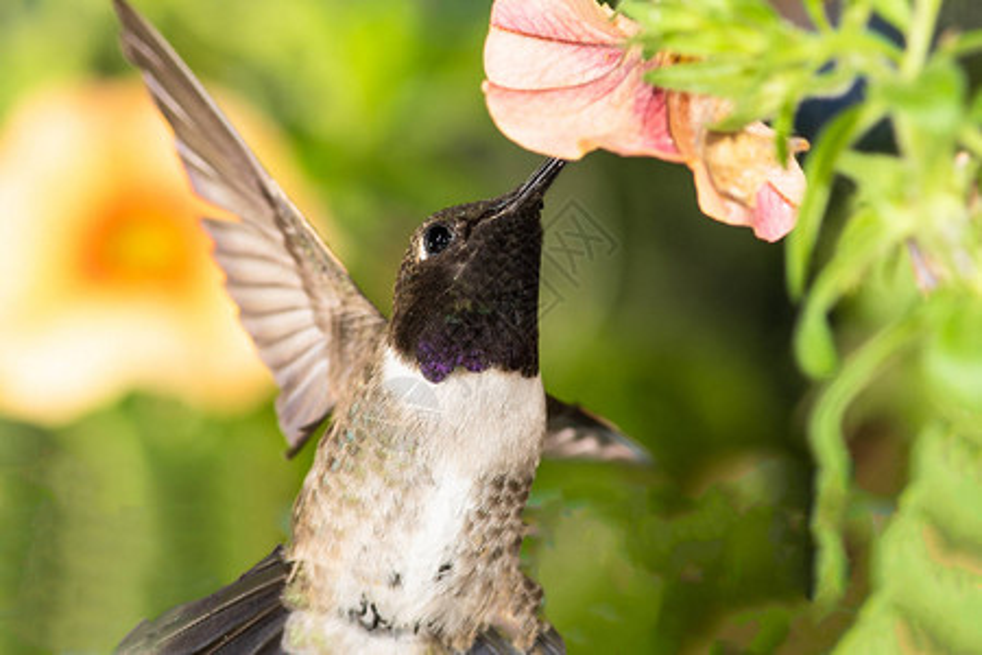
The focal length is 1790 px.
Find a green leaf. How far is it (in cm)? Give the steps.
Position in the image: (839, 453)
Opposite edges: (817, 603), (891, 324)
Span in pixels = √((891 − 817)² + (603 − 324)²) = 289 px
Real span ≈ 2.6 cm
Distance from the camera = focal length × real span / span in pixels = 1790 × 2.6 / 289 = 16.1 cm
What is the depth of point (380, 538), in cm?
23.8
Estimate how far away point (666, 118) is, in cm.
19.0
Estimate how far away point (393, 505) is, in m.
0.238
